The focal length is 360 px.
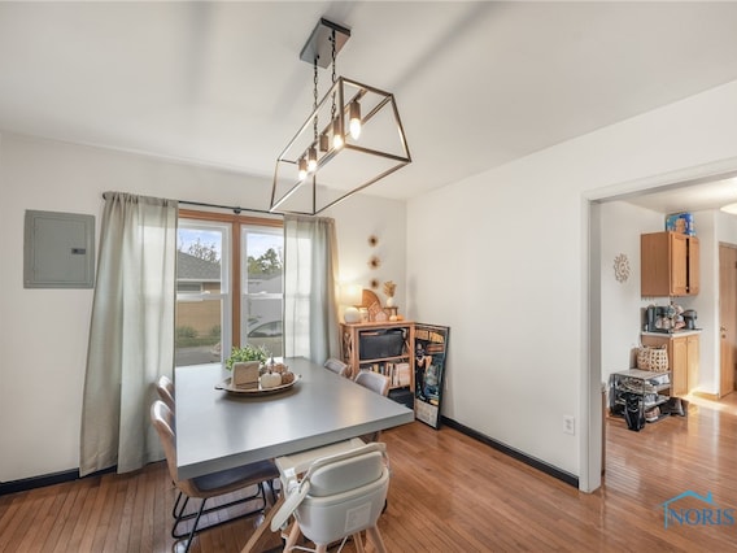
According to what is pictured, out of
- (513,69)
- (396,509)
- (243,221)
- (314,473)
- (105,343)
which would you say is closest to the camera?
(314,473)

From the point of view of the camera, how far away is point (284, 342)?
3.57m

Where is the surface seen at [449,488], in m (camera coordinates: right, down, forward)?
(0.60, 1.54, 2.57)

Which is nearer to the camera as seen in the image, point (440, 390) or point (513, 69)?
point (513, 69)

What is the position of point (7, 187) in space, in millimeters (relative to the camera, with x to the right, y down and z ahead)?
(-2550, -630, 2672)

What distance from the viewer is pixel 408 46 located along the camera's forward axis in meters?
1.61

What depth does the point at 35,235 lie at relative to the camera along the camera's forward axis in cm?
273

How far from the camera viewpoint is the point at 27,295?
272 cm

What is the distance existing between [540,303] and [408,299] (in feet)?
6.03

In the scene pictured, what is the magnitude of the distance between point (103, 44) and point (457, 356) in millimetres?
3477

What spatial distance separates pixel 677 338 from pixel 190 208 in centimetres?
571

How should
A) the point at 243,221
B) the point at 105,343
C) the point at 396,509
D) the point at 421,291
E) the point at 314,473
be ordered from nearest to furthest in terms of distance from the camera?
the point at 314,473 < the point at 396,509 < the point at 105,343 < the point at 243,221 < the point at 421,291

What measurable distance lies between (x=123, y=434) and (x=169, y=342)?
2.42 feet

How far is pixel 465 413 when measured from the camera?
3.58 metres

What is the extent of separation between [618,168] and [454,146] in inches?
44.3

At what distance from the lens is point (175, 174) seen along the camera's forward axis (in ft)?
10.5

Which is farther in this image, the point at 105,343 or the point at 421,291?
the point at 421,291

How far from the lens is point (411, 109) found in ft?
7.20

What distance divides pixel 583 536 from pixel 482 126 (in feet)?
8.55

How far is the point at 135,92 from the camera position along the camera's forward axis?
207 centimetres

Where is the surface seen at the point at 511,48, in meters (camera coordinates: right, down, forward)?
(0.65, -1.03, 1.59)

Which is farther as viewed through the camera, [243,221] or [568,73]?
[243,221]

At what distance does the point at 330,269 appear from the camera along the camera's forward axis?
3.76m
